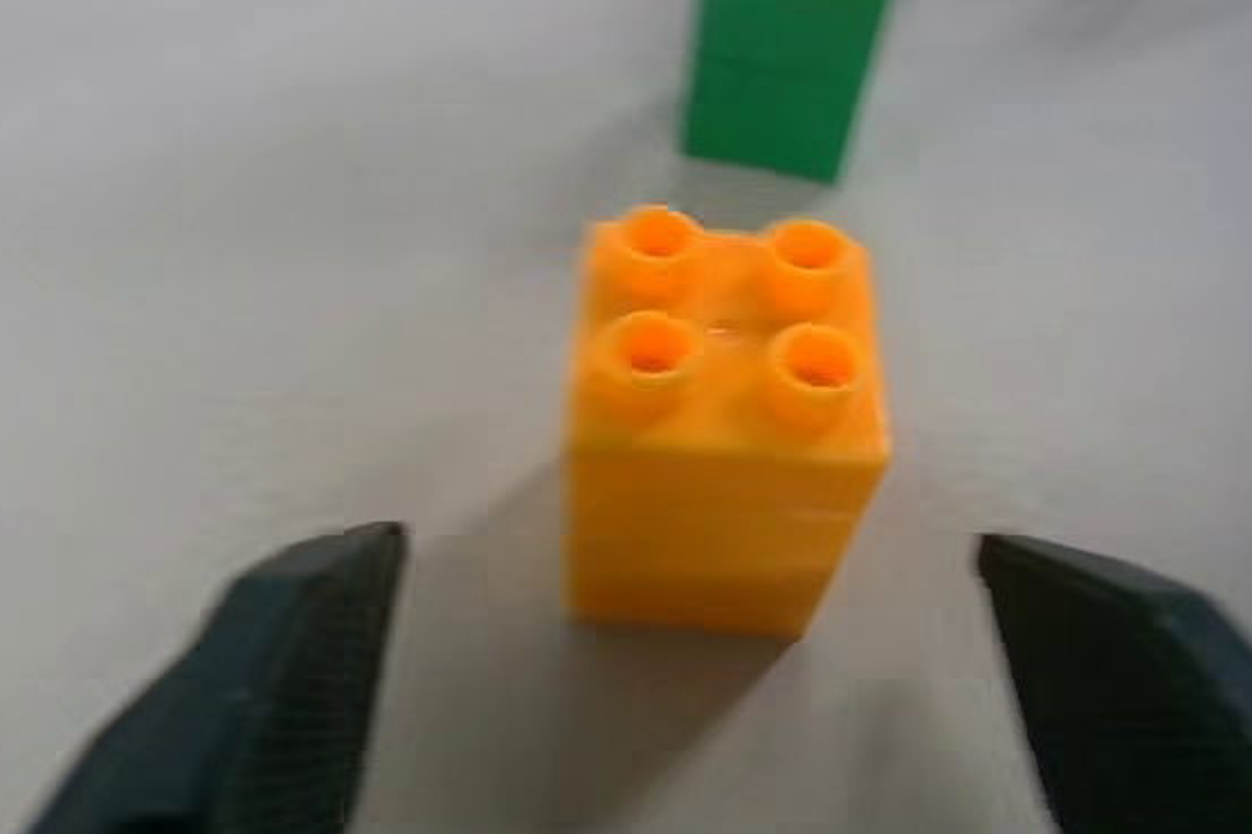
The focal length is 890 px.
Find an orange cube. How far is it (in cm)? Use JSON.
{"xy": [727, 421], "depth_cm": 8.7}
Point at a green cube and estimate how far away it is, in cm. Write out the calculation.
Location: (787, 61)
Endpoints: (693, 52), (867, 74)
Apparent size = sqrt((867 - 693)^2 + (74 - 52)^2) = 175 px
Physical size ≈ 3.0 cm
Distance from the camera = focal length * physical size / apparent size = 890 * 3.0 / 175 = 15.3 cm
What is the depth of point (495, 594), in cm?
11.2
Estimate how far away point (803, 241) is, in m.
0.099
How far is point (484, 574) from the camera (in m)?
0.114
